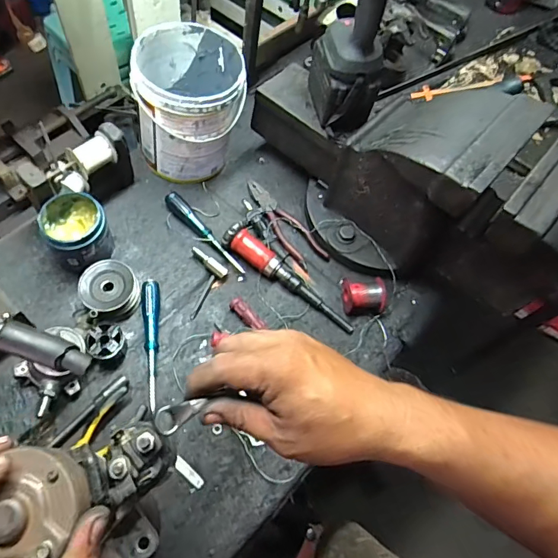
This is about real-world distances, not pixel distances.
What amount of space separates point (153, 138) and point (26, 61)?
6.163ft

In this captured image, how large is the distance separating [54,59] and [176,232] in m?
1.286

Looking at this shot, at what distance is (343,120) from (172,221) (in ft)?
1.060

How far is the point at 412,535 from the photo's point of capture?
3.954ft

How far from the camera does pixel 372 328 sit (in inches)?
28.20

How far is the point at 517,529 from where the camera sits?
1.151 feet

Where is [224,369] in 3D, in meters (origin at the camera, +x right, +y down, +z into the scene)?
(-0.039, 0.062, 0.316)

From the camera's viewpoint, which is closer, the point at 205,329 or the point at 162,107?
the point at 162,107

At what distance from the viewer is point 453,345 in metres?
1.826

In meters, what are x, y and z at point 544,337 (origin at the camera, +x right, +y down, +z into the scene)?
(0.995, 0.211, 1.799)

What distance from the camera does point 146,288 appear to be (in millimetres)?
661

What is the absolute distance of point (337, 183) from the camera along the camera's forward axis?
2.273 ft

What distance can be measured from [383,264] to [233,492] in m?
0.387

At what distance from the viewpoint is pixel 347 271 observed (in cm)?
73.8

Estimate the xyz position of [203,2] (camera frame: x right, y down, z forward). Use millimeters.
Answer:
(-192, -713, 1061)

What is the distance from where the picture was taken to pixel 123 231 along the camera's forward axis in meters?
0.727

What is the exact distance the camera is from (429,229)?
0.629m

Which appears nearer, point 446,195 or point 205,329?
point 446,195

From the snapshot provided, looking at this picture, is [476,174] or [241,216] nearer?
[476,174]

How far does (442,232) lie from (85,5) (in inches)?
36.77

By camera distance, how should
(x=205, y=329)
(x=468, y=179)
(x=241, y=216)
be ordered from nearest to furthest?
(x=468, y=179) < (x=205, y=329) < (x=241, y=216)

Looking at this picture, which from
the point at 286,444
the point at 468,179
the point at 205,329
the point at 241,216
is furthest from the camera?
the point at 241,216

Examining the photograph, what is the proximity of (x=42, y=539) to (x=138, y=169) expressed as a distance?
0.637 metres
